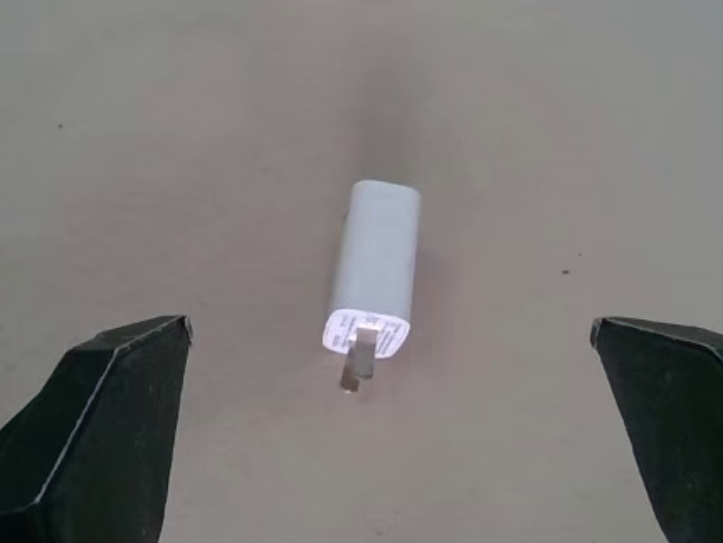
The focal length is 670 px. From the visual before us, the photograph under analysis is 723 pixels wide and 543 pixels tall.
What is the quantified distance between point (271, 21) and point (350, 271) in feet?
0.440

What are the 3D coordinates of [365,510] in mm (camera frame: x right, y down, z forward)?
(1, 70, 194)

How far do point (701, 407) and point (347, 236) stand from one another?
0.467 feet

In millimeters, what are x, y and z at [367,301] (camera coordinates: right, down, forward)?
(1, 9, 196)

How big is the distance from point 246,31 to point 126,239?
0.345ft

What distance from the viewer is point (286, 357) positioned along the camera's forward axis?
0.216m

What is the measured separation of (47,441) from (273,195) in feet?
0.609

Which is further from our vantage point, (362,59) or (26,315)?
(362,59)

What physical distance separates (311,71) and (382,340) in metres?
0.124

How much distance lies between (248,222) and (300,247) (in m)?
0.021

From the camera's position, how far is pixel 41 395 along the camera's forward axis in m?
0.067

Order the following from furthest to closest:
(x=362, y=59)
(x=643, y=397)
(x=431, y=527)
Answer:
(x=362, y=59)
(x=431, y=527)
(x=643, y=397)

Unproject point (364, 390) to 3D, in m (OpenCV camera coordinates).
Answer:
(0.001, 0.039, 0.214)

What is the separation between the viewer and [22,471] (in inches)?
2.33

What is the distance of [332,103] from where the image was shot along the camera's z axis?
26.4 centimetres

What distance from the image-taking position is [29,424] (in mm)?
63

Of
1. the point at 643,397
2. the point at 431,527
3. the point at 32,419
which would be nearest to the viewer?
the point at 32,419

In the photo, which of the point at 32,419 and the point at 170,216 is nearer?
the point at 32,419

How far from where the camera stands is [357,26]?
11.20 inches

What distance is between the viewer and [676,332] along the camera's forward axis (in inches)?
3.39

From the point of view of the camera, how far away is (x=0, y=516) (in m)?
0.056

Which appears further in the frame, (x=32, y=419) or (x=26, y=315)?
(x=26, y=315)

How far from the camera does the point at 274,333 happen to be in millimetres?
219
